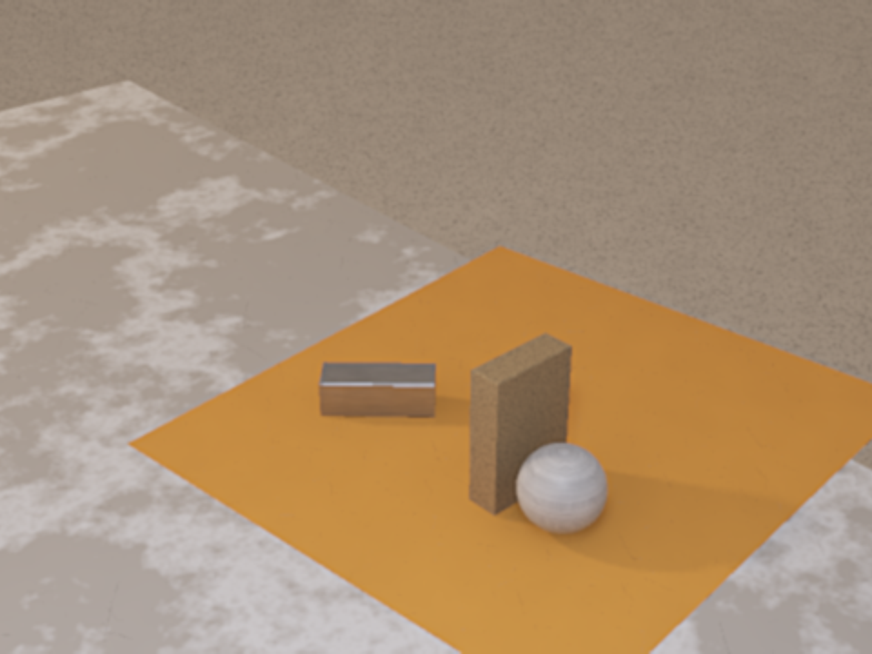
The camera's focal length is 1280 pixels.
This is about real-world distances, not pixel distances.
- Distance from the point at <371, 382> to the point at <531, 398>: 0.15 m
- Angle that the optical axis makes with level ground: 30°
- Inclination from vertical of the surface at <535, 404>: 0°
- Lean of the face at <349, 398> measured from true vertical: 0°
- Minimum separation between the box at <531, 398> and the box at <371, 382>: 0.09 m
